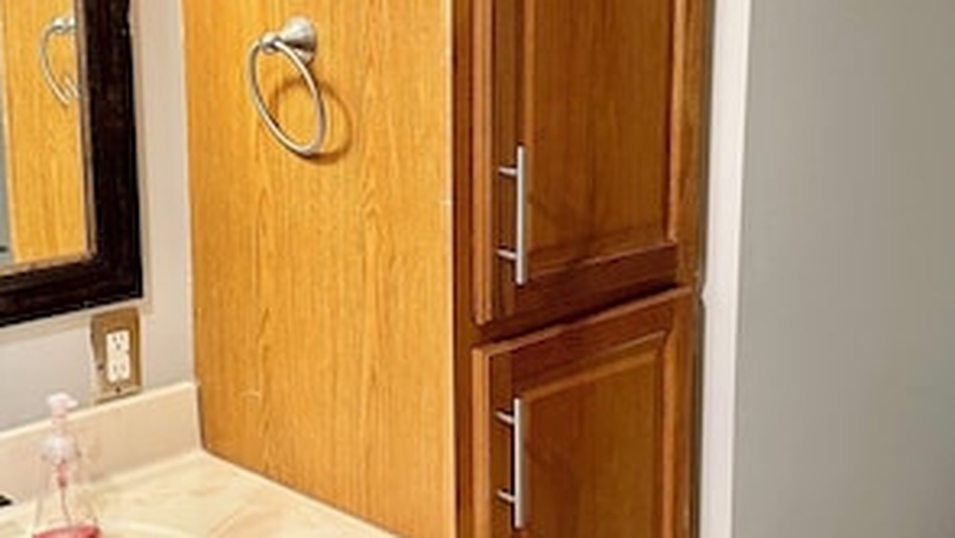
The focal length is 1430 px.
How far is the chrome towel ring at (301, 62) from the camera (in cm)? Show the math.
Edge pixels: (292, 17), (313, 161)
Physical size ≈ 17.4 cm
Size in pixels = √((313 − 292)² + (161 − 17)²) = 146 px
Depth = focal length × physical size / size in pixels = 1430 × 17.4 / 146 = 170.4 cm
